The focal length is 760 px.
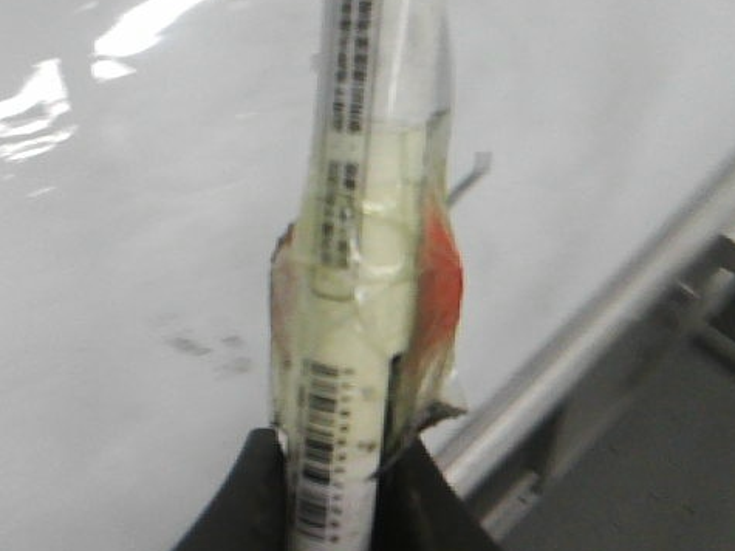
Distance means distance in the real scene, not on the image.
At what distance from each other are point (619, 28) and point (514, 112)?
48mm

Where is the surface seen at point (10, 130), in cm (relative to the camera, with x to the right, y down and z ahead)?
(-8.3, -3.4, 17.5)

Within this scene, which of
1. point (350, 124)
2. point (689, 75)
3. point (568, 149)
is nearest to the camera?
point (350, 124)

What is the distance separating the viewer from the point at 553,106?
241mm

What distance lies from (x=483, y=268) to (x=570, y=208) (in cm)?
3.9

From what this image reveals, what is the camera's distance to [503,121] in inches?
9.17

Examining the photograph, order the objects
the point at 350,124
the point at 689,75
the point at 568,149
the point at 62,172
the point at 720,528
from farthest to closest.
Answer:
the point at 720,528, the point at 689,75, the point at 568,149, the point at 62,172, the point at 350,124

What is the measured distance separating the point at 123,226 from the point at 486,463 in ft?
0.46

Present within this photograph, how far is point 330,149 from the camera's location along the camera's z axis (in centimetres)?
8.9

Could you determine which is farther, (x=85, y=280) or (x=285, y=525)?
(x=85, y=280)

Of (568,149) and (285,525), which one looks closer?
(285,525)

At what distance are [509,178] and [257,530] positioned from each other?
17.5cm

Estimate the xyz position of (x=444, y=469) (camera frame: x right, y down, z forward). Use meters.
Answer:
(0.025, 0.062, 0.248)

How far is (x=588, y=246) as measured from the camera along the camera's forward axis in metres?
0.26

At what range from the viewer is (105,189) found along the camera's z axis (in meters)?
0.19

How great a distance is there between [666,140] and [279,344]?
210 millimetres

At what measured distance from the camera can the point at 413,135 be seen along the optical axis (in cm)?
8.9

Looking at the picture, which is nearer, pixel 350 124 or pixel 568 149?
pixel 350 124

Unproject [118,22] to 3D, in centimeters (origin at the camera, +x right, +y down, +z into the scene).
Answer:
(-6.0, -6.0, 18.1)

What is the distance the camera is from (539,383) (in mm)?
260

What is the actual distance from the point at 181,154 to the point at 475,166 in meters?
0.09

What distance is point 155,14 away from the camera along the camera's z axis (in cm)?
18.4

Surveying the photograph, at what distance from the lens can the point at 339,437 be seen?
0.10 m
